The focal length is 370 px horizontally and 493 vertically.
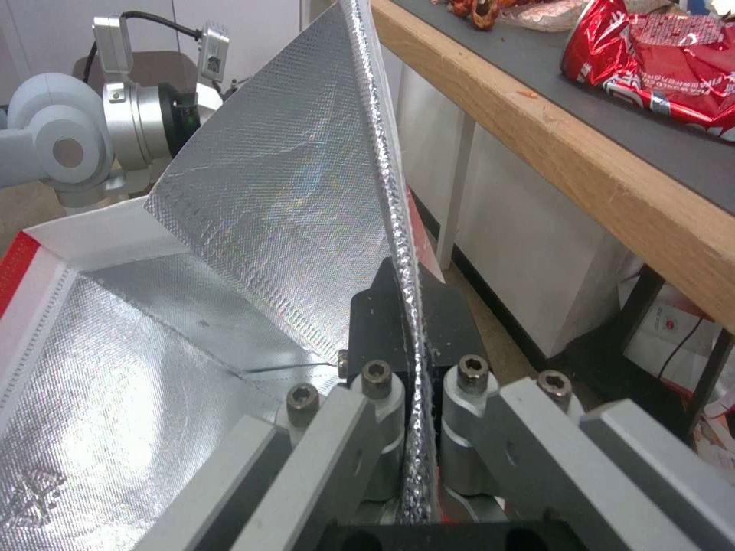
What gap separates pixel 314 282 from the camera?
0.197m

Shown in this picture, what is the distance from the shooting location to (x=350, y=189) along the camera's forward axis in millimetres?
174

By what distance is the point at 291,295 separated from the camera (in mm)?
204

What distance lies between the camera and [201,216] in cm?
19.8

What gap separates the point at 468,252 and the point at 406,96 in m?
0.536

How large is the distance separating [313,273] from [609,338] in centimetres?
108.4

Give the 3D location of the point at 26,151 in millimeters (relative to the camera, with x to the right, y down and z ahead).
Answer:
(-359, -102, 391)

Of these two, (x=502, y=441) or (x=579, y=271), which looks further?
(x=579, y=271)

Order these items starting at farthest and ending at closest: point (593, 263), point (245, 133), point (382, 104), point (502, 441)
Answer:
point (593, 263) > point (245, 133) > point (382, 104) > point (502, 441)

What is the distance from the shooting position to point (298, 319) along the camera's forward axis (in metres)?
0.208

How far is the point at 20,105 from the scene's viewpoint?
1.245 feet

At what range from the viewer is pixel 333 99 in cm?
16.1

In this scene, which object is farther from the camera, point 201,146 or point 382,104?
point 201,146

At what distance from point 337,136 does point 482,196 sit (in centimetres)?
110.0

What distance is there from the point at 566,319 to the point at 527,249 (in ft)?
0.592

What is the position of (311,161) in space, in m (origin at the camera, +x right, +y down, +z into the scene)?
(-0.026, -0.041, 0.176)

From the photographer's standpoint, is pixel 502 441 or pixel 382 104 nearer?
pixel 502 441

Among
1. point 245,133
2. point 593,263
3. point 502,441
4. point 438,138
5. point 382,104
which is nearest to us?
point 502,441

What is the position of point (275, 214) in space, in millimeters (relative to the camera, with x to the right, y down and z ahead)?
(-47, -25, 190)

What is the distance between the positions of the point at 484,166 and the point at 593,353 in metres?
0.514

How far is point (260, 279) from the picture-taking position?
0.205m

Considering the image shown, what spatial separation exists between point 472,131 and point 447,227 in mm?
254

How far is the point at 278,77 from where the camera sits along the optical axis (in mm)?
164
